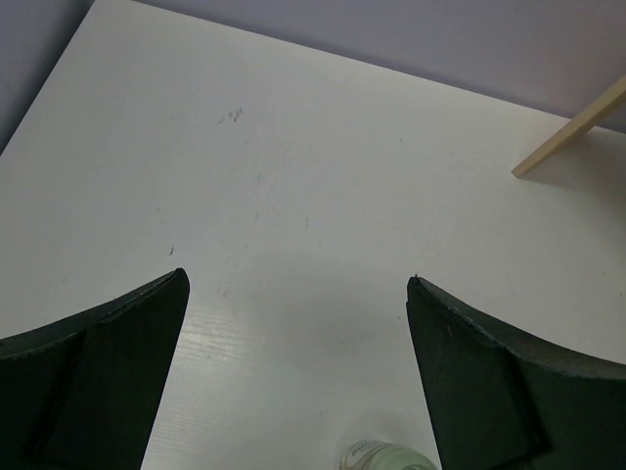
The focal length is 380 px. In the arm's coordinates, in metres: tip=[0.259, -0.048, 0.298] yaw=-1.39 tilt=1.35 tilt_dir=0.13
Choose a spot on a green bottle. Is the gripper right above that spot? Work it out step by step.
Green bottle: at (368, 454)
Where the gripper would land: (246, 372)
Offset right in the image ≈ 0.103 m
Offset up in the image ≈ -0.073 m
Image right, in the arm's axes = (cos(yaw), sin(yaw)) = (cos(-1.39), sin(-1.39)) = (0.180, -0.984)
Image up, in the arm's axes = (-sin(yaw), cos(yaw)) = (0.984, 0.180)
Move = offset right × image right + offset up × image up = 0.103 × (0.180, -0.984) + (-0.073) × (0.984, 0.180) = (-0.053, -0.114) m
New position = tip + move = (0.259, -0.048) + (-0.053, -0.114) = (0.206, -0.162) m
Distance to move = √((-0.053)² + (-0.114)²) = 0.126 m
Lined up (within 0.02 m)? 0.126 ≥ 0.02, so no
